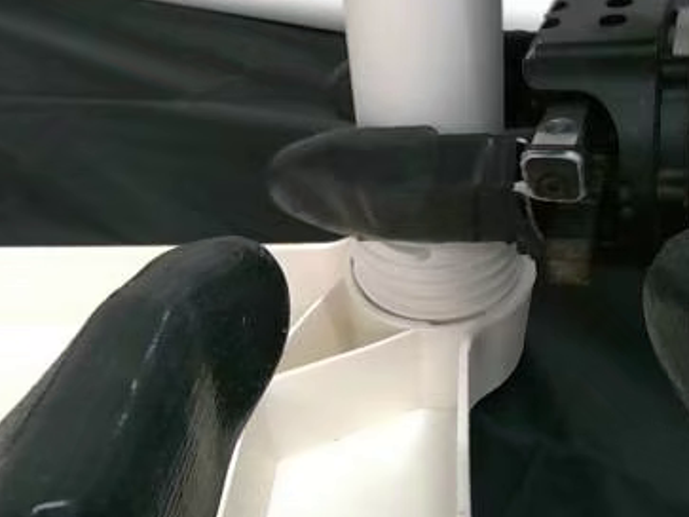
Estimate, in the real 3D scene, the distance from the point at (329,502) to the point at (388,223).
a: 2.3 centimeters
b: 3.6 centimeters
c: 5.4 centimeters
d: 8.3 centimeters
Answer: d
If I'm looking through this camera, how far away is the point at (469,105)?
a: 11.0 centimeters
b: 17.2 centimeters
Answer: b
How much more distant than the point at (388,223) is the point at (384,265)?
a: 3.7 centimeters
b: 0.9 centimeters
c: 7.7 centimeters
d: 1.8 centimeters
Answer: a
Looking at this photo, what's the depth of the point at (338,134)?
a: 9.5 centimeters
b: 17.3 centimeters
c: 5.2 centimeters
Answer: b
camera to the point at (507,95) distance pls
a: 2.8 centimeters
b: 18.5 centimeters
c: 9.8 centimeters
d: 5.2 centimeters
Answer: b
What's the spatial distance between the point at (507,95) and the point at (469,105)? Use cm.
Answer: 1.8 centimeters
Tell me how far into the scene the point at (329,502) sits, measured from the camera.
a: 12.6 centimeters
b: 21.0 centimeters
Answer: b
